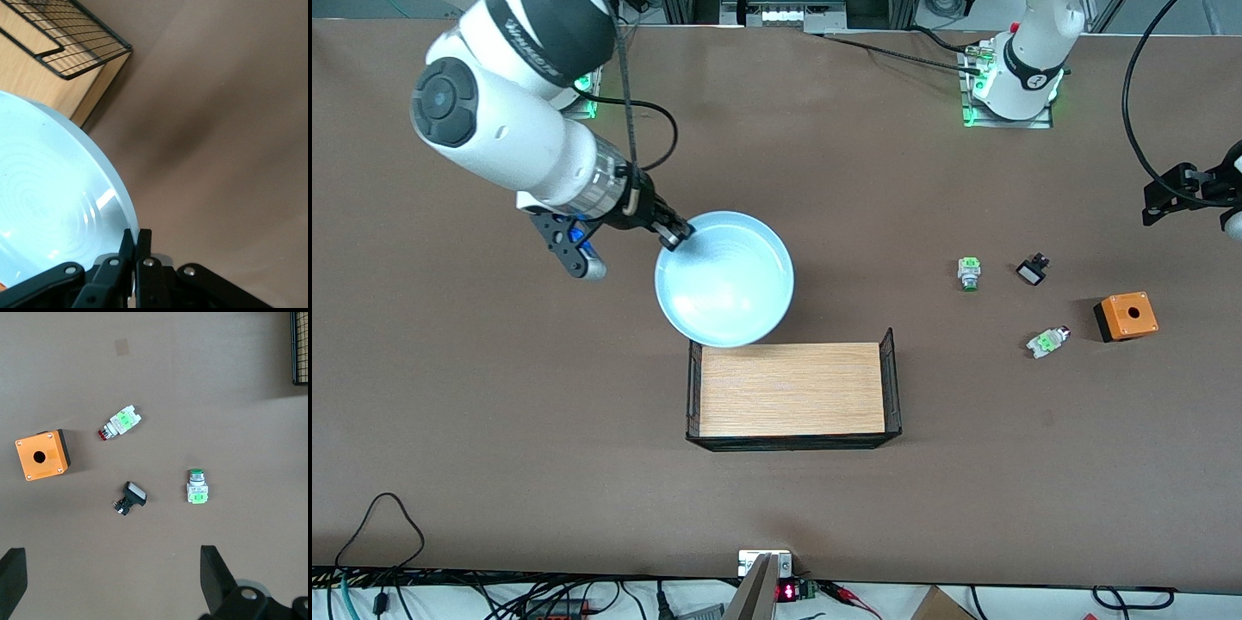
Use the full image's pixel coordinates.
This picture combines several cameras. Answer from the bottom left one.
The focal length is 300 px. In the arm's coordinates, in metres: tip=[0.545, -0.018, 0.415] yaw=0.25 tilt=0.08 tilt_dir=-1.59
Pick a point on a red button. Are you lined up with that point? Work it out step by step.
Red button: pixel (118, 422)
Going straight down, the gripper lands at: (133, 437)
Offset right in the image ~ -0.027 m
Offset up in the image ~ 0.032 m
Image right, in the arm's axes = (cos(yaw), sin(yaw)) = (cos(0.25), sin(0.25)) = (0.969, 0.247)
Image up, in the arm's axes = (-sin(yaw), cos(yaw)) = (-0.247, 0.969)
Move = offset right * image right + offset up * image up = -0.027 * (0.969, 0.247) + 0.032 * (-0.247, 0.969) = (-0.034, 0.024) m
Goal = tip + move = (0.545, -0.018) + (-0.034, 0.024) = (0.511, 0.006) m
Distance to move = sqrt((-0.034)**2 + 0.024**2) = 0.042 m
Lined up (within 0.02 m)? 0.042 >= 0.02, so no
